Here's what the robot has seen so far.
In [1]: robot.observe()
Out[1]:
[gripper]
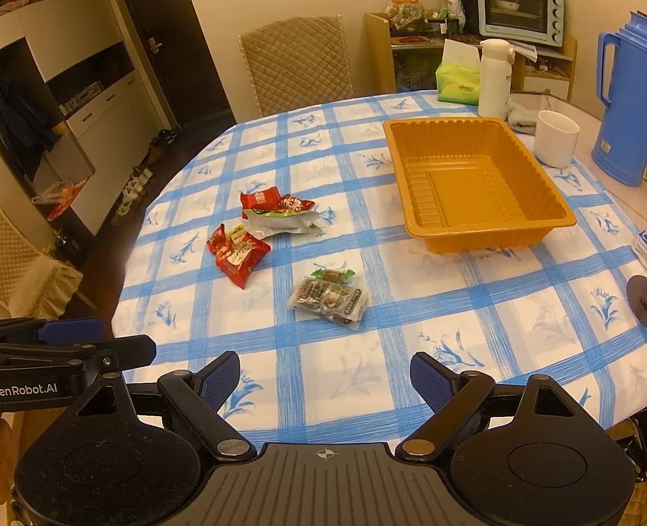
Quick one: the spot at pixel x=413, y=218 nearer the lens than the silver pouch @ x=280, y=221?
Yes.
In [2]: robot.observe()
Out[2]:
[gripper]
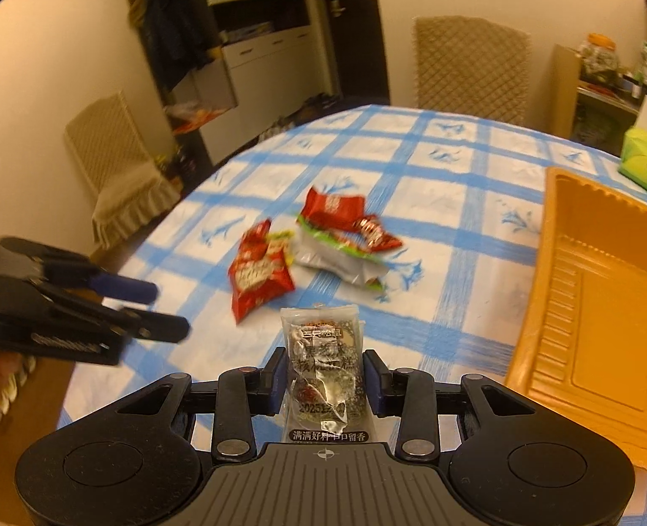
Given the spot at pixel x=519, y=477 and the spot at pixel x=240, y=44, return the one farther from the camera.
Probably the spot at pixel x=240, y=44.
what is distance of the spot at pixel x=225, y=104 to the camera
About 207.7 cm.
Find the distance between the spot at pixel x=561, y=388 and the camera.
About 17.1 cm from the camera.
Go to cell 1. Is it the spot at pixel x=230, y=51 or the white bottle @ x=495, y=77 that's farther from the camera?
I'd go with the spot at pixel x=230, y=51.
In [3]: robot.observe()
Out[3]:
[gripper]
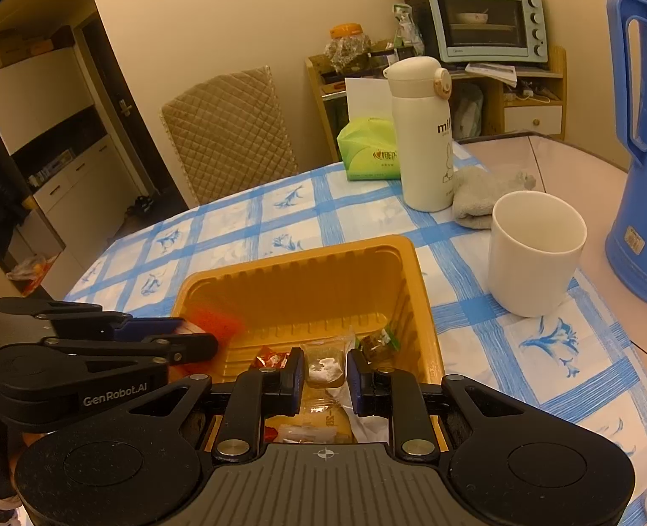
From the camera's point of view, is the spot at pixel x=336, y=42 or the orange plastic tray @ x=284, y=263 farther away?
That's the spot at pixel x=336, y=42.
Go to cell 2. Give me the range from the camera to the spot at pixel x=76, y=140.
The depth is 135.3 cm.
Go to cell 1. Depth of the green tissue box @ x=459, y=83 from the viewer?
Maybe 60.5 cm.
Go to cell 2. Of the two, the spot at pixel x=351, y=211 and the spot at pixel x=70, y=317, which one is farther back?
the spot at pixel x=351, y=211
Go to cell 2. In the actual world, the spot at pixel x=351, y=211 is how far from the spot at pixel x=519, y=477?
Straight line: 30.2 cm.
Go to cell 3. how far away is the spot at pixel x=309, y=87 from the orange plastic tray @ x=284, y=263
That's roughly 111.9 cm.
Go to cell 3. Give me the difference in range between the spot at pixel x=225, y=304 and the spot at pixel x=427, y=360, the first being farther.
12.6 cm more distance.
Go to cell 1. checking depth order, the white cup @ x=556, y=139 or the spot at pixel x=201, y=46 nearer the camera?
The white cup @ x=556, y=139, by the look of it.
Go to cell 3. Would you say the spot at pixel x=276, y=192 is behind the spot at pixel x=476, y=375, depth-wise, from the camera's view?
Yes.
